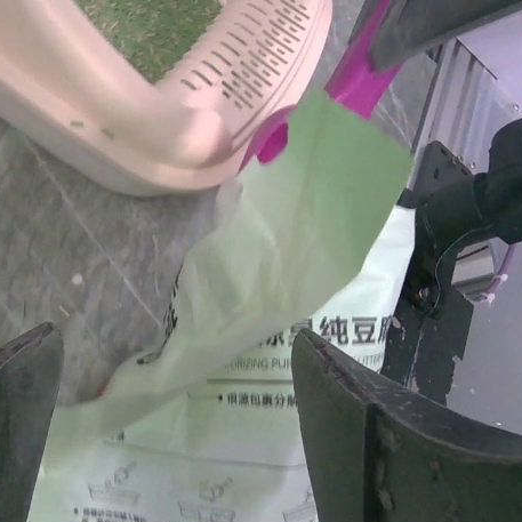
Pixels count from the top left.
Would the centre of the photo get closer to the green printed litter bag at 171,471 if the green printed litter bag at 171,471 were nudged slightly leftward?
No
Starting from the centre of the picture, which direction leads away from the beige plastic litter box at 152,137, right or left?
Right
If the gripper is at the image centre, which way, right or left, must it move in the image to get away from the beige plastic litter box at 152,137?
Right
